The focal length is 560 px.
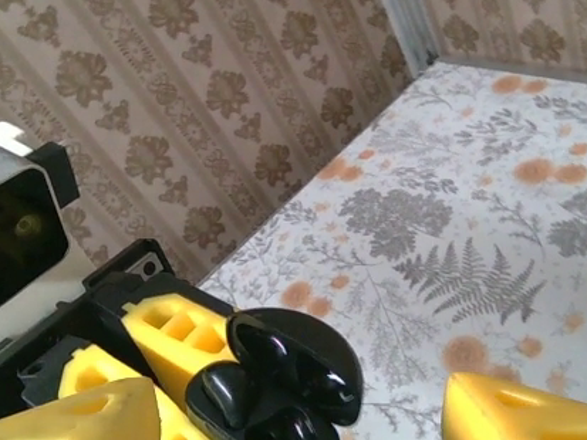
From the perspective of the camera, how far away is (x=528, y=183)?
61.2cm

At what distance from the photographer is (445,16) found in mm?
845

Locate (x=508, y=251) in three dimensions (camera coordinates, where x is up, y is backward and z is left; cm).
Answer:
(-3.2, -56.5, -21.8)

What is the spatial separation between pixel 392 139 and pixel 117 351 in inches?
24.82

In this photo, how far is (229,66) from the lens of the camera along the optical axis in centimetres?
75.7

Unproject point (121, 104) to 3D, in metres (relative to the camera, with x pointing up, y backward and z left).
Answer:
(0.147, -0.694, 0.217)

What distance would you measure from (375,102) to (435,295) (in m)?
0.45

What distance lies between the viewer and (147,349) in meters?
0.19

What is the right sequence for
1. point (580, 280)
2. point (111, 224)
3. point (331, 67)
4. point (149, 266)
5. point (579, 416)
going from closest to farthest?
1. point (579, 416)
2. point (149, 266)
3. point (580, 280)
4. point (111, 224)
5. point (331, 67)

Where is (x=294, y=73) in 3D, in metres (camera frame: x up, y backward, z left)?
(0.219, -0.817, -0.002)

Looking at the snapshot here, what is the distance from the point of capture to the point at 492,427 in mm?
74

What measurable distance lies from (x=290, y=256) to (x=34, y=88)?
0.37 m

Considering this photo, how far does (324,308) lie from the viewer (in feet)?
2.06

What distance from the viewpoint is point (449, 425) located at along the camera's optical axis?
0.09 m

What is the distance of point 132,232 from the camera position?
76.1 cm

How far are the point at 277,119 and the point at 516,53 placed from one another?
0.36 m

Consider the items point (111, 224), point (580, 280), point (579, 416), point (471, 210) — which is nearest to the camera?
point (579, 416)

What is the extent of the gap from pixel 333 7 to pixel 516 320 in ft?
1.74

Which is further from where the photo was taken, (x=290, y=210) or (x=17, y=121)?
(x=290, y=210)

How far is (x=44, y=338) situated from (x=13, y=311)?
0.02 metres

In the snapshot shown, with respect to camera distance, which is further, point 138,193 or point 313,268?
point 138,193

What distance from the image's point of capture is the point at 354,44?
33.83 inches

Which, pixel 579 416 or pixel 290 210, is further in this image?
pixel 290 210
